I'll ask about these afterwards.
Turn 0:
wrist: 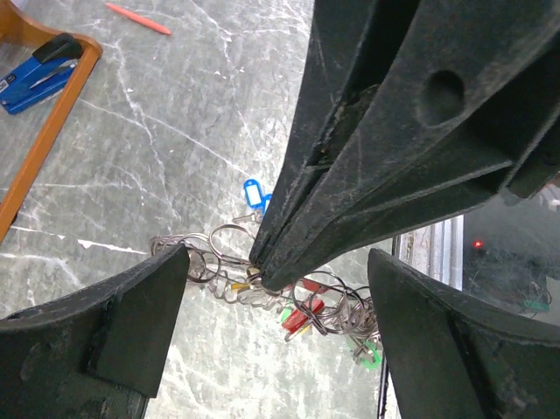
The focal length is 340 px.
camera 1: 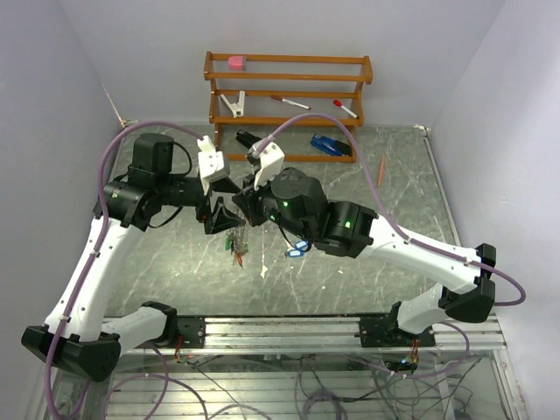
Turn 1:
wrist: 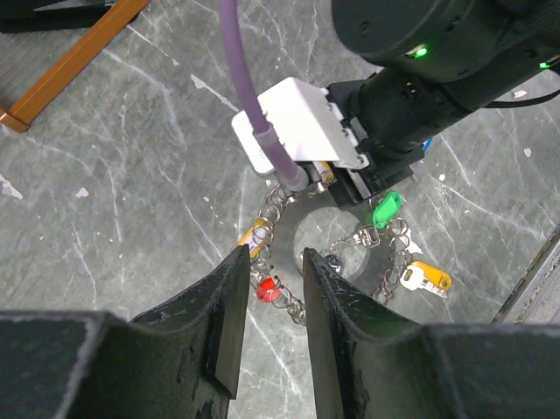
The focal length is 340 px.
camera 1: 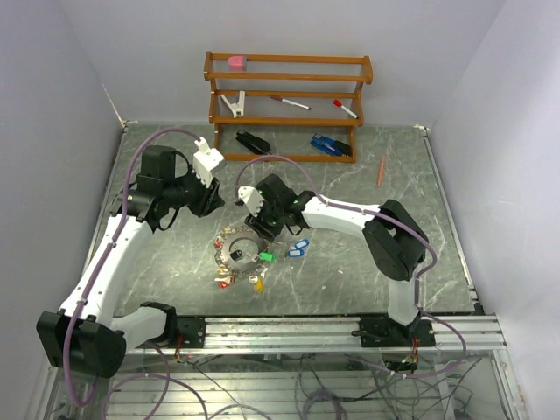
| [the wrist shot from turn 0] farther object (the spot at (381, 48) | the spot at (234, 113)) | spot at (234, 113) |
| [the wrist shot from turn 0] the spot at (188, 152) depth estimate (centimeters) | 53 |
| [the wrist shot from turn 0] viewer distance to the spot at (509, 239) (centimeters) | 49 |
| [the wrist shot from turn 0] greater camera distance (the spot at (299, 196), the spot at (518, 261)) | spot at (518, 261) |
